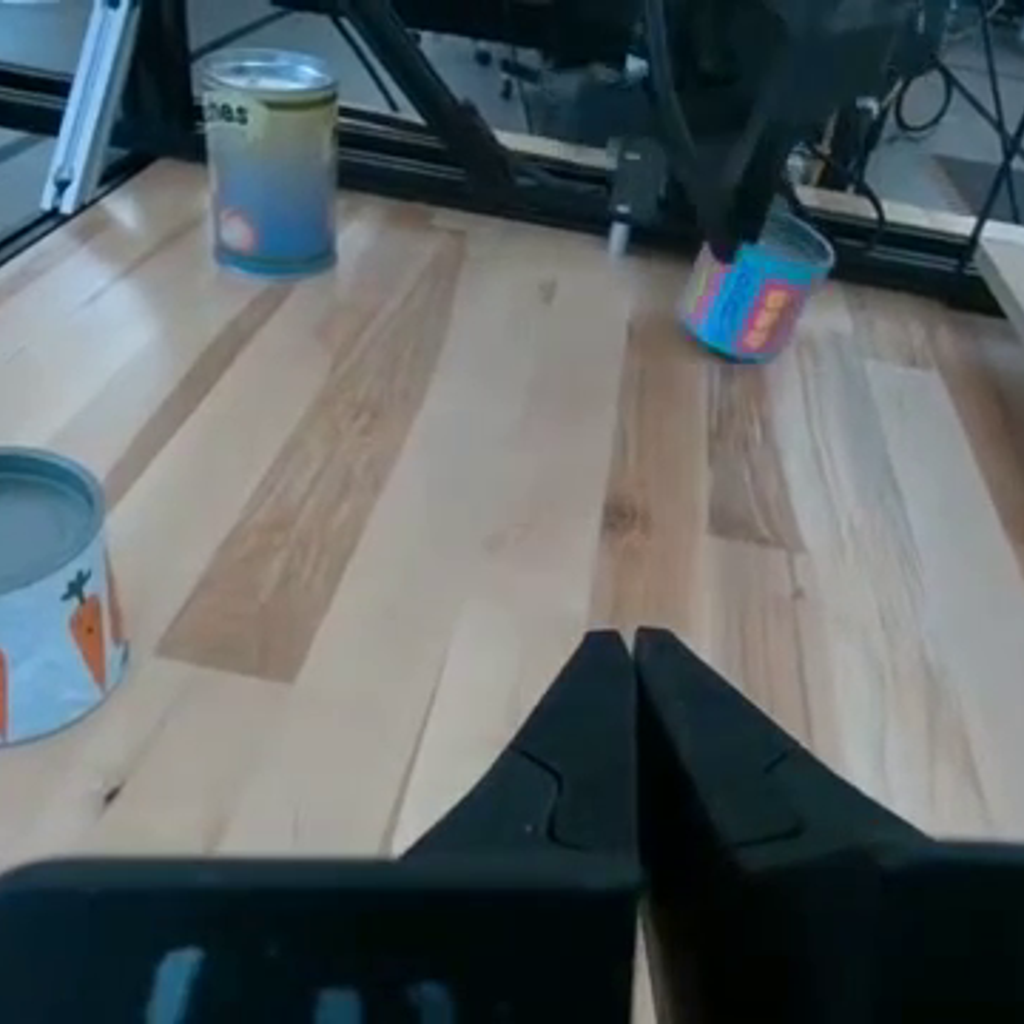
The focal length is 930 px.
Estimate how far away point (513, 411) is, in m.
0.44
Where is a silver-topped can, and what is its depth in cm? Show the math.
Pixel: (265, 86)
Edge pixels: (209, 162), (334, 162)
Apparent span = 334 - 209 = 125 px
Real span ~ 6.4 cm
Depth = focal length * real span / apparent span = 930 * 6.4 / 125 = 47.6 cm
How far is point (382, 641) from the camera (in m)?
0.32
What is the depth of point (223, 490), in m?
0.36
